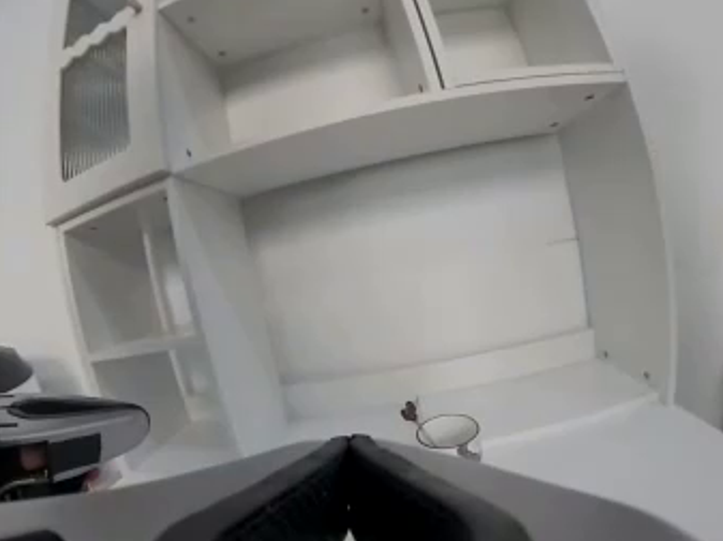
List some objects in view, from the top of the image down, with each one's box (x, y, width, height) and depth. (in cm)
white shelf: [178, 64, 448, 131]; 46.0 cm
white shelf: [62, 185, 107, 174]; 56.7 cm
white shelf: [88, 328, 112, 35]; 45.6 cm

